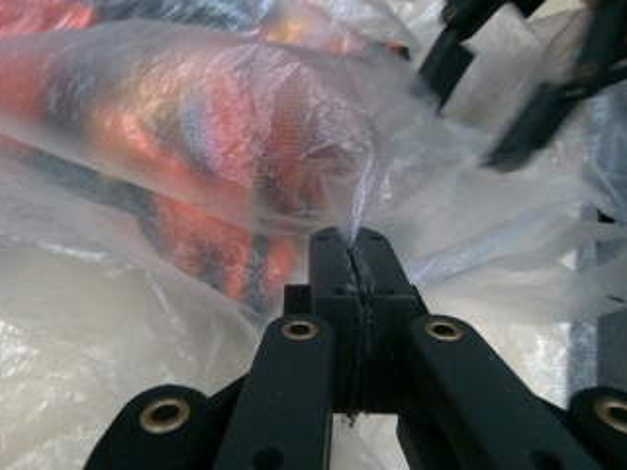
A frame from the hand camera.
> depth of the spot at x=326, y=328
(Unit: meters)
0.073 meters
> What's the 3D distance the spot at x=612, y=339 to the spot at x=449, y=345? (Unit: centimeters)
23.9 centimeters
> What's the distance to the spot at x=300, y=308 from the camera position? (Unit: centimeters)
9.1 centimeters
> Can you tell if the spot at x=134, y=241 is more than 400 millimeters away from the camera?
no
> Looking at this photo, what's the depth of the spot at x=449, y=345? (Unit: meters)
0.069 meters
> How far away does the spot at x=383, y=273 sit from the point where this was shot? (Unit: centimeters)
9.0 centimeters
